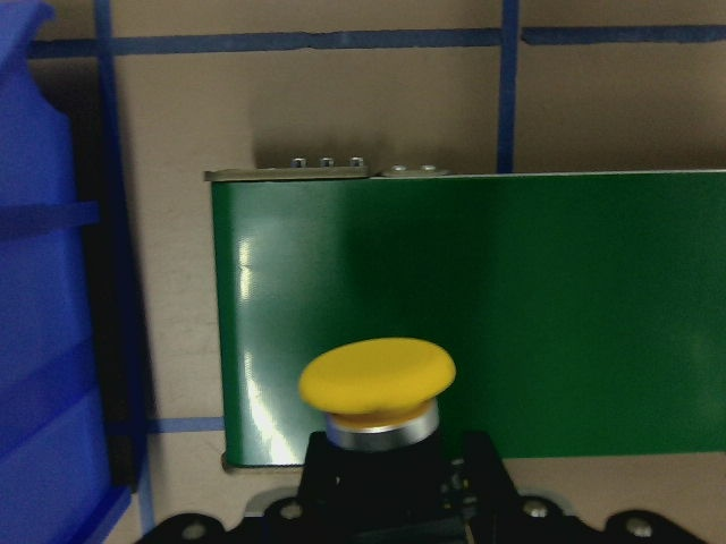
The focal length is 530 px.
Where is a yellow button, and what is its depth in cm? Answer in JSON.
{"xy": [381, 376], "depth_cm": 13.2}
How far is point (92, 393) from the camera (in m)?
0.326
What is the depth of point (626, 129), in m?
0.324
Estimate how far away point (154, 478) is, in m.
0.358
